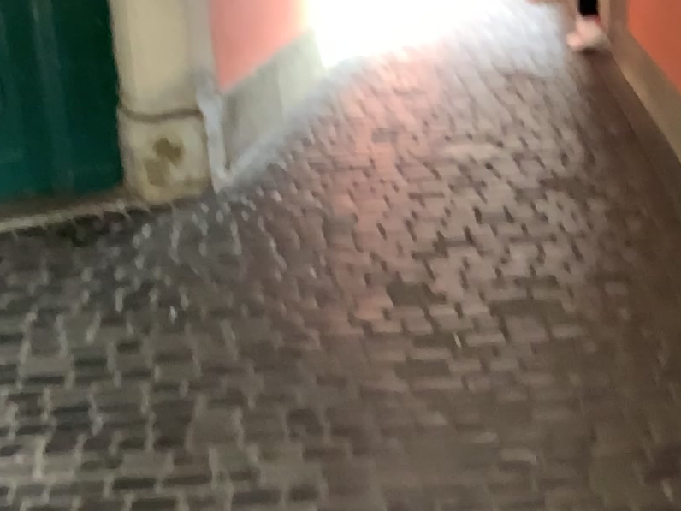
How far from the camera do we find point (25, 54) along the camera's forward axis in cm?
472

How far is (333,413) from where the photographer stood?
3227mm

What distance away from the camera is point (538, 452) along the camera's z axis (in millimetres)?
2965

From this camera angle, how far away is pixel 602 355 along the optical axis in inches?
135

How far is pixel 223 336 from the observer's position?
3716 millimetres

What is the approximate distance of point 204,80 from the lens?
15.7 feet

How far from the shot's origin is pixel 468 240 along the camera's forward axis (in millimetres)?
4274

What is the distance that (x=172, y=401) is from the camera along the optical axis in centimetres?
336
